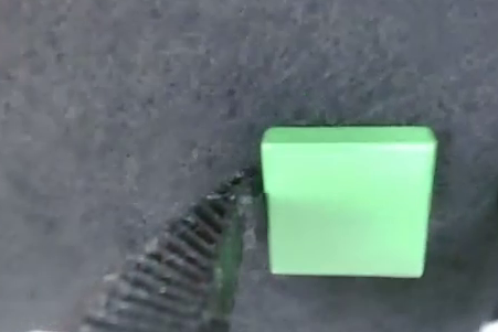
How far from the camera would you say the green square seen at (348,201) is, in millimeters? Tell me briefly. The green square seen at (348,201) appears at a camera distance of 121 millimeters.
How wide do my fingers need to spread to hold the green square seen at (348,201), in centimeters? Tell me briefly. To grasp the green square seen at (348,201), the gripper must open about 3.9 centimeters.
